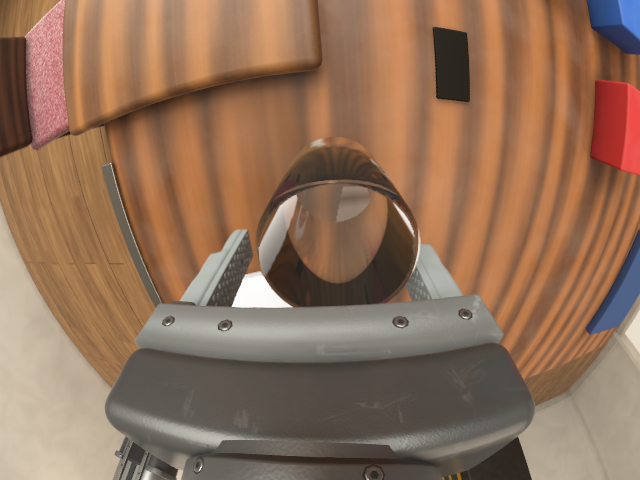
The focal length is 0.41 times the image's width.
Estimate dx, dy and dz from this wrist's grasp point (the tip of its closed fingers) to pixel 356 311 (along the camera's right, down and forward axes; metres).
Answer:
(0.010, 0.021, -0.090)

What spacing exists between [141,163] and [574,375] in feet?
13.78

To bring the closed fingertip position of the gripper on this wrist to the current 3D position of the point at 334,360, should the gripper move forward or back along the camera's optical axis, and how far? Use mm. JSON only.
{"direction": "back", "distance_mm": 103}

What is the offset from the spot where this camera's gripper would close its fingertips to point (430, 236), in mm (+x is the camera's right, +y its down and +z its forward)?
(100, -3, 61)

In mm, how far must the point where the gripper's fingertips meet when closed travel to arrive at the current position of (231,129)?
114

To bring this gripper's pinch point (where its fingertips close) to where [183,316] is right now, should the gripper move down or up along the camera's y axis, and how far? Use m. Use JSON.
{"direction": "down", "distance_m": 0.025}

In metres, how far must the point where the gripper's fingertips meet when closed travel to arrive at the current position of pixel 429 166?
0.11

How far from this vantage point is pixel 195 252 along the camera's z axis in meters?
0.24

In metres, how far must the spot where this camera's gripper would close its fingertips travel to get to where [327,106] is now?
0.10

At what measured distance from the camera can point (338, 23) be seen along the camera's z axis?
14.5cm

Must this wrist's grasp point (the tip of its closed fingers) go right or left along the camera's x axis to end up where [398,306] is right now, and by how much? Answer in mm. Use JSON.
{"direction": "right", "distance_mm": 23}

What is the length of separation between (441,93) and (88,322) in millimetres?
2629

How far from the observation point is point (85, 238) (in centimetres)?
114.0

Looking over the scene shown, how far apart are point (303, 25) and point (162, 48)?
10.9 centimetres

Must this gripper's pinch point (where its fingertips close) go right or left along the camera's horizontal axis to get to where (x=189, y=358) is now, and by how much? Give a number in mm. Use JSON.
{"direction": "left", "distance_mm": 35}

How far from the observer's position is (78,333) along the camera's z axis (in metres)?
1.68

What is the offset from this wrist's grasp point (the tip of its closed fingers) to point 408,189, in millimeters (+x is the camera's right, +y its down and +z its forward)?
(72, -41, 41)

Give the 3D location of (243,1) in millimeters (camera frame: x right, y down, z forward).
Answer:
(-53, -165, 123)

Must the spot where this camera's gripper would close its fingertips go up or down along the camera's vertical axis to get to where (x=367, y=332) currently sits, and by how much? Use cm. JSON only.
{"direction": "down", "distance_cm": 2.5}

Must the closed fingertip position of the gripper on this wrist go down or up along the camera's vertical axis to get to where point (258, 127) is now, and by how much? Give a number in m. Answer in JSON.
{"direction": "up", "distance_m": 0.086}
